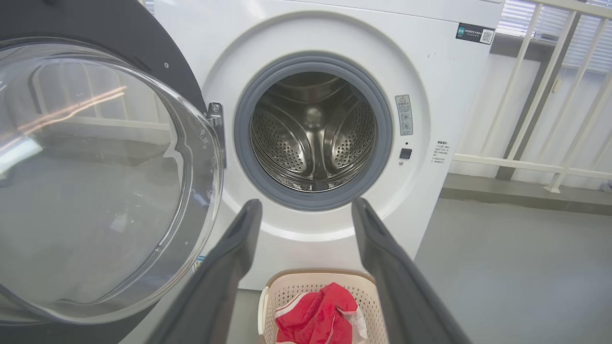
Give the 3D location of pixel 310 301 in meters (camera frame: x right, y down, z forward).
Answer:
(0.009, 0.279, 0.481)

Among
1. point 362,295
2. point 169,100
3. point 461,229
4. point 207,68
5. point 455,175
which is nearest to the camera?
point 169,100

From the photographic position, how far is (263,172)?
1.764ft

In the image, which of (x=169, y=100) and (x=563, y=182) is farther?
(x=563, y=182)

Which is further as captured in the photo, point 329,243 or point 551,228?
point 551,228

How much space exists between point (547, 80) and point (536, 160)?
0.48 metres

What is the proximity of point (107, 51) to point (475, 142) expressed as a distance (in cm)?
164.4

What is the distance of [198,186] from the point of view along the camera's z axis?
36.0 cm

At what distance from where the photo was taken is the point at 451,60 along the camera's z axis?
396 millimetres

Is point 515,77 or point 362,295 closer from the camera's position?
point 362,295

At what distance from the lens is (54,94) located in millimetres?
179

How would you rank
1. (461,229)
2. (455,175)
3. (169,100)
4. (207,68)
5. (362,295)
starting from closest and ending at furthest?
(169,100) → (207,68) → (362,295) → (461,229) → (455,175)

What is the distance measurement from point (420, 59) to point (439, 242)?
80.9 centimetres

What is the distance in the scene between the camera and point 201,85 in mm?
423

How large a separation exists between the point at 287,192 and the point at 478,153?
1.36 meters

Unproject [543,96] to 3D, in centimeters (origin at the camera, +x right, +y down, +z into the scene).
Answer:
(133.1, -39.9, 124.1)

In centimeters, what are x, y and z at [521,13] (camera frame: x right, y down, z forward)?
(106.2, -76.3, 107.3)

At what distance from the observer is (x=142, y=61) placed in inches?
10.62

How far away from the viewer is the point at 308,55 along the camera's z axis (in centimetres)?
41.3

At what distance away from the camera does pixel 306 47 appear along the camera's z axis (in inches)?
16.02

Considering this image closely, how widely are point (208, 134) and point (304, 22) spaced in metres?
0.25

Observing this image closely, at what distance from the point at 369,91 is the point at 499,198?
136.3 cm

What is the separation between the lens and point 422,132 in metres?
0.46
